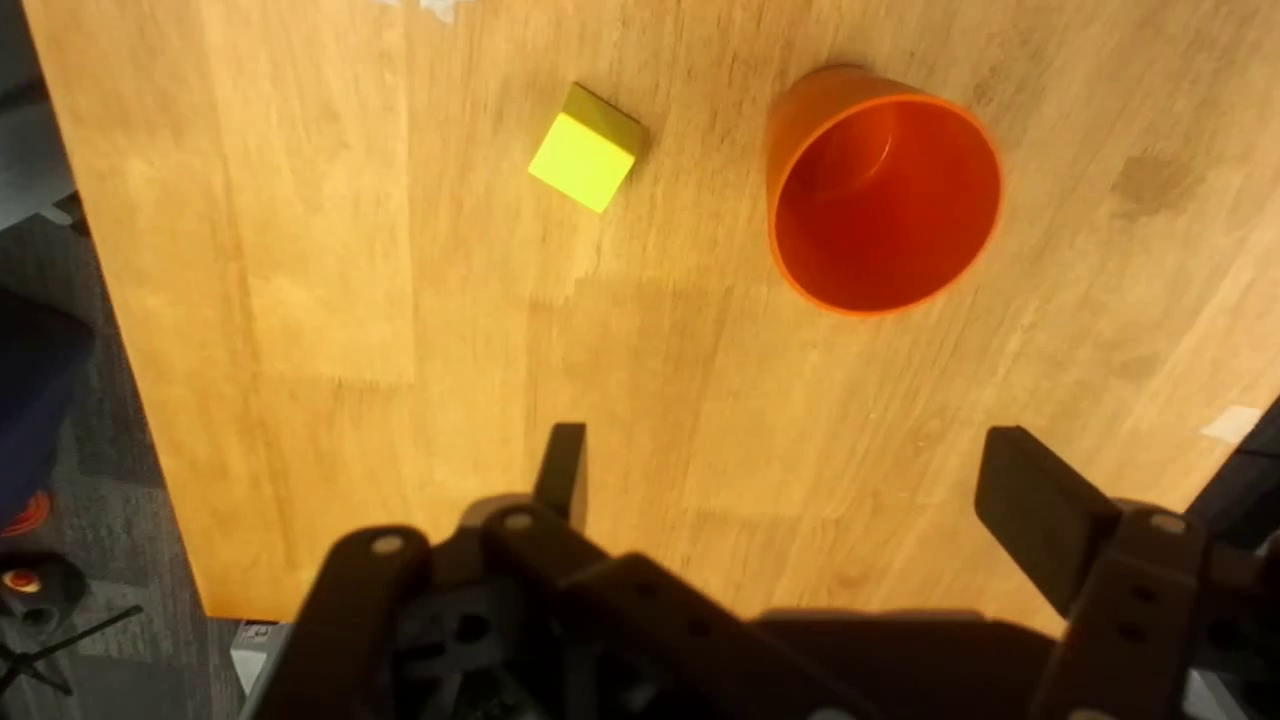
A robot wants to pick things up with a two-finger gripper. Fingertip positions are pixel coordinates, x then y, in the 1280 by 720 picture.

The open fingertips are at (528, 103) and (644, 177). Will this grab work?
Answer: Yes

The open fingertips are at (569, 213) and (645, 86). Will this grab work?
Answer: Yes

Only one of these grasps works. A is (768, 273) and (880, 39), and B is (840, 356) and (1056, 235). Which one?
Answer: A

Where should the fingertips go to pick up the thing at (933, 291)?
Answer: [[758, 255], [984, 102]]

